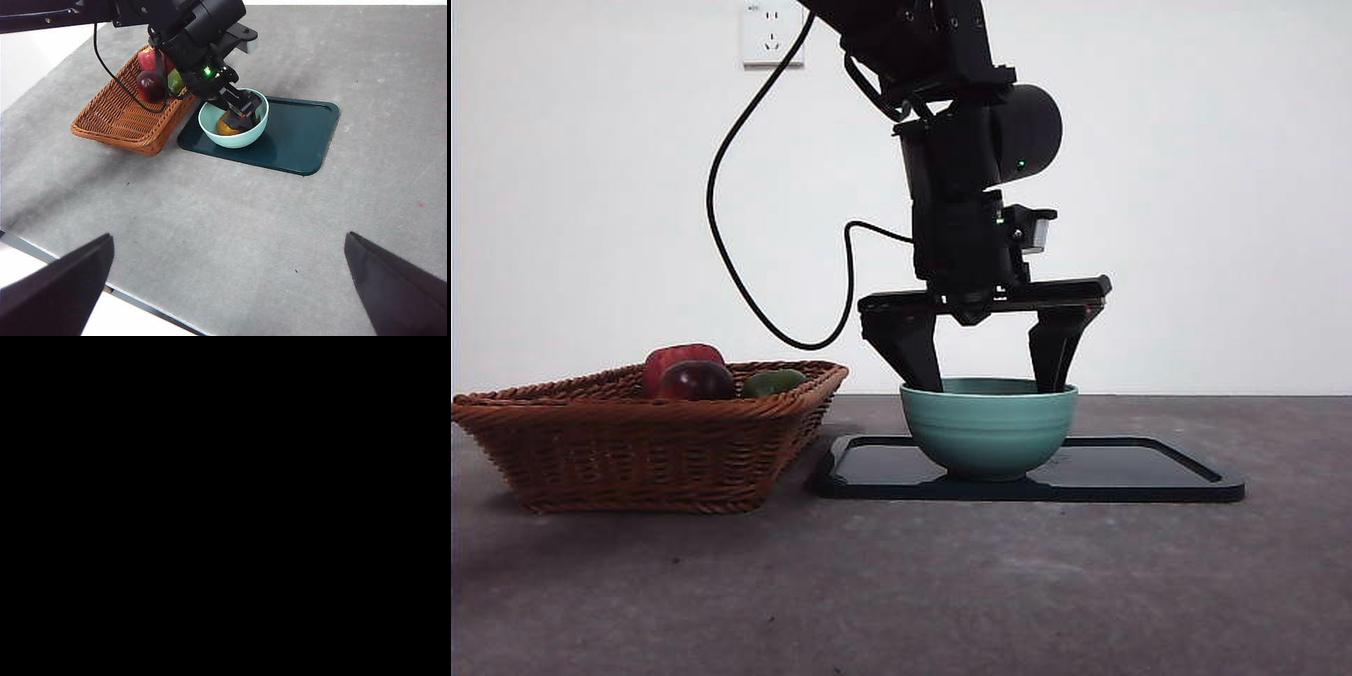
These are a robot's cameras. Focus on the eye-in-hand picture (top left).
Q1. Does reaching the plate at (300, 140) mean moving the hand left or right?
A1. right

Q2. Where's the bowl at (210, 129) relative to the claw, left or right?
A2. left

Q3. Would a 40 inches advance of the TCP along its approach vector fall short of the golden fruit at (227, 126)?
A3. nope

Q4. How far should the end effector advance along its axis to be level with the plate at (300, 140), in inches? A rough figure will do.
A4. 16

